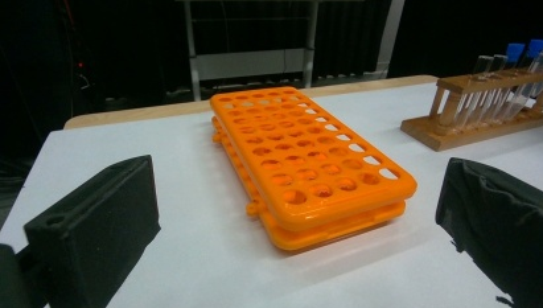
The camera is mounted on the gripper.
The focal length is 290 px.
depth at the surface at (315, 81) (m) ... 2.486
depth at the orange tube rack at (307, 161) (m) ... 0.254
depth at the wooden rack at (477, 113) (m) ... 0.386
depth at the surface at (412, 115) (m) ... 0.466
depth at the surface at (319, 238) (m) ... 0.219
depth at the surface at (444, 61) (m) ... 1.249
